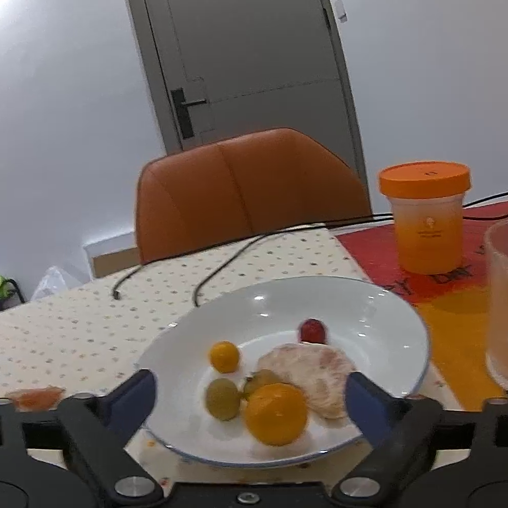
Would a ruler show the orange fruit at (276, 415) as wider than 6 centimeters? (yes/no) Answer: no
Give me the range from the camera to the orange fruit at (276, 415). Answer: about 21.3 centimeters
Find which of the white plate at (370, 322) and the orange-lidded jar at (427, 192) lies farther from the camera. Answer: the orange-lidded jar
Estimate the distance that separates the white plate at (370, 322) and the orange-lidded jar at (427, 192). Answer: about 15.0 centimeters
